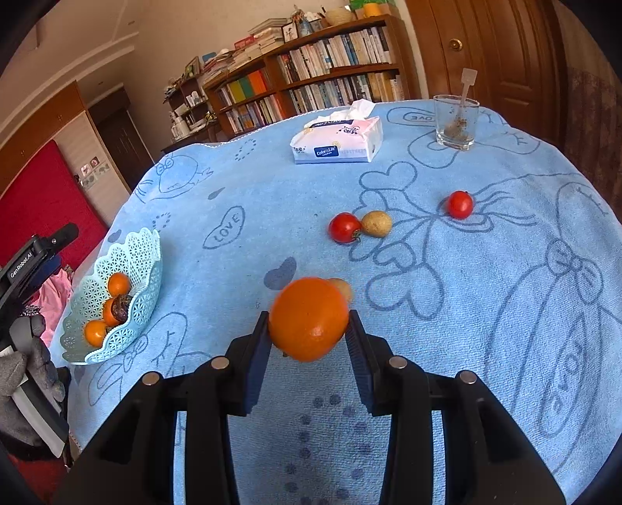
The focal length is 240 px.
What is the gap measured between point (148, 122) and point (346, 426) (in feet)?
17.06

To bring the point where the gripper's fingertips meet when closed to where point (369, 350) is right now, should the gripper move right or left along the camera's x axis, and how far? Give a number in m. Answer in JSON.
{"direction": "right", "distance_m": 0.022}

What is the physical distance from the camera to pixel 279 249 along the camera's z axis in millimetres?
245

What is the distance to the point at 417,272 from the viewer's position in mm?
177

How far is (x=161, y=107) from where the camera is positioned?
8.846ft

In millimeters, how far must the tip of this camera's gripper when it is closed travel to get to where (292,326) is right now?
31

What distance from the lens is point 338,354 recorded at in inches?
6.02

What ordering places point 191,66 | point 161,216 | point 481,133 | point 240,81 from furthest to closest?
point 191,66, point 240,81, point 161,216, point 481,133

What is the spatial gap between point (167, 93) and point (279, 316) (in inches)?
128.60

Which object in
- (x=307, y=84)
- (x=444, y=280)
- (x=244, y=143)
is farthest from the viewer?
(x=307, y=84)

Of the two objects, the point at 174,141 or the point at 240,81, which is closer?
the point at 240,81

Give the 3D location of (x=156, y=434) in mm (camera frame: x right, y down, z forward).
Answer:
(-43, 50, 42)

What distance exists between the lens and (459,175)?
0.24m

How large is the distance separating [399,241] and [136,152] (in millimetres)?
6123

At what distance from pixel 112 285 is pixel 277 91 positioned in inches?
60.01

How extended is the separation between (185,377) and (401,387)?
0.245ft

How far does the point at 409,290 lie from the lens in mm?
169

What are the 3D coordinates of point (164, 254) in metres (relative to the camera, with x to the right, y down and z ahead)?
(-0.216, -0.003, 0.312)

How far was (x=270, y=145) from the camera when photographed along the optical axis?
0.46 m

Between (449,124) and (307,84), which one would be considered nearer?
(449,124)

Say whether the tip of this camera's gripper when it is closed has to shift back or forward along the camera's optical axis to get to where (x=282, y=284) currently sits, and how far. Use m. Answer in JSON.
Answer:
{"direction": "forward", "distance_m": 0.083}

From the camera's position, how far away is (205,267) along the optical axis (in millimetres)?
262

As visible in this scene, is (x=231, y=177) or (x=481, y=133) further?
(x=231, y=177)

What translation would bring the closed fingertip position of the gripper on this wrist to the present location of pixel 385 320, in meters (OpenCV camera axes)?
(0.053, 0.009, 0.030)

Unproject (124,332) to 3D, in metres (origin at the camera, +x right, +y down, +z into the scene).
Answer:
(-0.174, 0.073, 0.168)

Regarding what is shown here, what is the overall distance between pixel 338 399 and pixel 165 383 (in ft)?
0.35

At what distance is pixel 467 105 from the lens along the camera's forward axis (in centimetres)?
23.5
